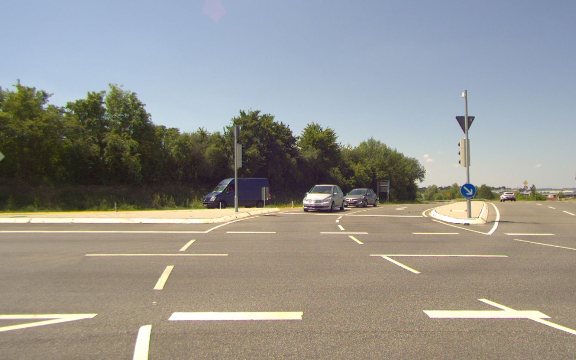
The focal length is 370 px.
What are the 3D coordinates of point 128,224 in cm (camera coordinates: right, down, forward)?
(-527, 143, 1235)

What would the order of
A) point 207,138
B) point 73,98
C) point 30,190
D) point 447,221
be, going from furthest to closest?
point 207,138
point 73,98
point 30,190
point 447,221

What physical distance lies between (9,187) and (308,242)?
1108 inches

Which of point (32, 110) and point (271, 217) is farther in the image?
point (32, 110)

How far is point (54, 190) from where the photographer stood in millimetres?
28964

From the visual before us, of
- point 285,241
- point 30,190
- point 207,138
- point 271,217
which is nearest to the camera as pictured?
point 285,241

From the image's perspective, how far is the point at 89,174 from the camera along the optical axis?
1255 inches

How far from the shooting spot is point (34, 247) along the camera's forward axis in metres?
8.22

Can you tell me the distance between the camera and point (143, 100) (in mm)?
35332

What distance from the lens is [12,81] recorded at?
2869cm

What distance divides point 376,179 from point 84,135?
46.3 metres

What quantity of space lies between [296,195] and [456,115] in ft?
98.0

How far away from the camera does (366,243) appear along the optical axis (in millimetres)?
8912

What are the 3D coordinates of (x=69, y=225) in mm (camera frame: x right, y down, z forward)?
(-6953, 1388, 11973)

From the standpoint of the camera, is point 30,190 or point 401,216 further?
point 30,190

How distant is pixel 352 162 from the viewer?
58582mm

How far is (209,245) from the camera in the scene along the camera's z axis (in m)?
8.90

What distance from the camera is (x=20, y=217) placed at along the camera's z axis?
45.5 feet

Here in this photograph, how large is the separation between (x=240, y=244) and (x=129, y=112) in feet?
97.7

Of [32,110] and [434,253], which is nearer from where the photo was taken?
[434,253]

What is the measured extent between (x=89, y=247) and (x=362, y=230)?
23.8 feet

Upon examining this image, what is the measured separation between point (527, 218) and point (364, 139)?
61.1 m

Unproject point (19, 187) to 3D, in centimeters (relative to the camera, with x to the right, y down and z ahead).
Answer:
(-1999, 52, 2815)
